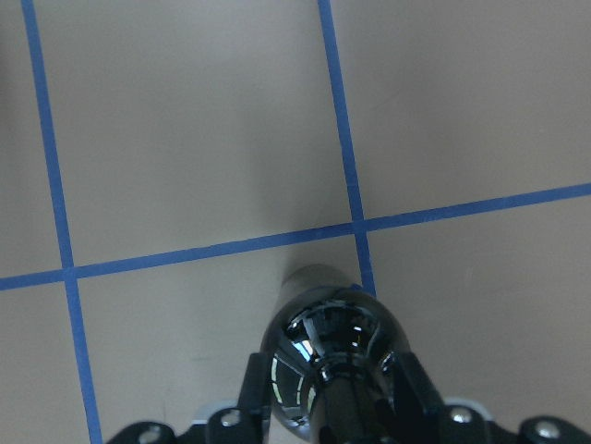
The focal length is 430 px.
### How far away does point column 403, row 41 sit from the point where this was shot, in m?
Point column 403, row 41 sits 0.351 m from the camera.

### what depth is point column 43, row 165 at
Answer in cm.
Seen from the camera, point column 43, row 165 lies at a depth of 34.8 cm.

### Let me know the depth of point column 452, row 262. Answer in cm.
The estimated depth of point column 452, row 262 from the camera is 35.1 cm.

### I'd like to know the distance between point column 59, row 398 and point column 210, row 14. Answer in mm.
Point column 210, row 14 lies at a distance from point column 59, row 398 of about 337 mm.

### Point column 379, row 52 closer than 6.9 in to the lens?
No

